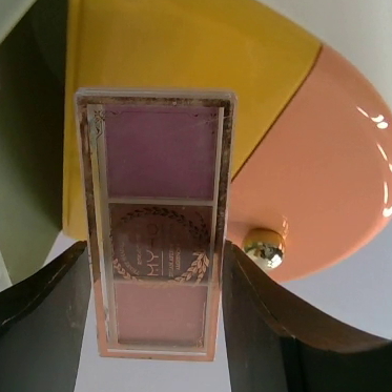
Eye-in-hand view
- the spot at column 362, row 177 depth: 0.163 meters
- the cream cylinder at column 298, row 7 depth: 0.125 meters
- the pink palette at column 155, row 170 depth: 0.125 meters
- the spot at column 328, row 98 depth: 0.136 meters
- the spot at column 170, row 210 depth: 0.131 meters
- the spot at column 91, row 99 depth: 0.113 meters
